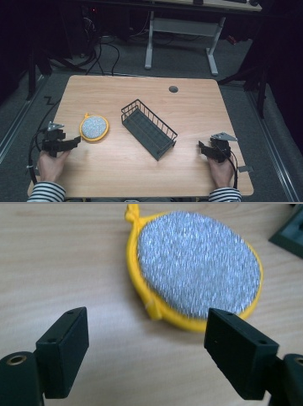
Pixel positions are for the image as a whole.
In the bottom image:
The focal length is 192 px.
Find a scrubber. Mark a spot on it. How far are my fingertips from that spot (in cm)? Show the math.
Where the fingertips would meet: at (145, 322), depth: about 11.4 cm
Scrubber: at (198, 266), depth: about 15.1 cm
Forward = object depth - fingertip depth = 15.1 - 11.4 = 3.7 cm
Right of the fingertips: about 4.5 cm
Down from the fingertips: about -4.2 cm
Total distance = sqrt(forward^2 + right^2 + down^2) = sqrt(3.7^2 + 4.5^2 + (-4.2)^2) = 7.2 cm
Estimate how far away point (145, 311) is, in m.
0.162
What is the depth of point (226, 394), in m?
0.141
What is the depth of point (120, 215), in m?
0.210
